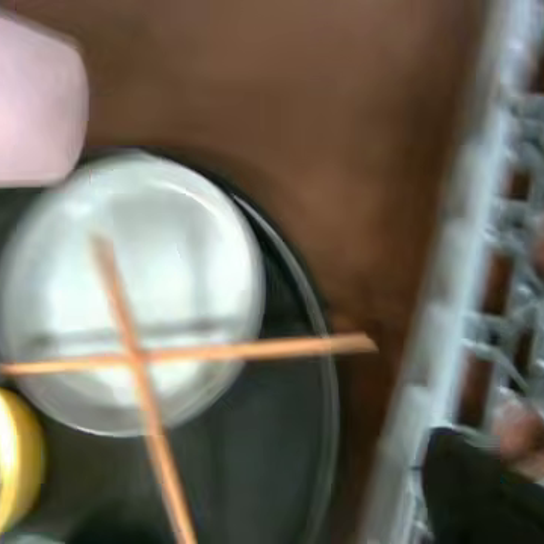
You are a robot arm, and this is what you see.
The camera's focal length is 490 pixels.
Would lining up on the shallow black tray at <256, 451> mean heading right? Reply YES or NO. YES
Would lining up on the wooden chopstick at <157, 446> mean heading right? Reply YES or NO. NO
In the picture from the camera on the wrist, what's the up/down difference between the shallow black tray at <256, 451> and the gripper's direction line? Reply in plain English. Moving 15.3 cm down aligns it.
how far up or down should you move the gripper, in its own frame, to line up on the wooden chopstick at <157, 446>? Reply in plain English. It's 15.2 cm down.
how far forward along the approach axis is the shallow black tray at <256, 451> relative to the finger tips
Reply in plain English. Still 15.4 cm.
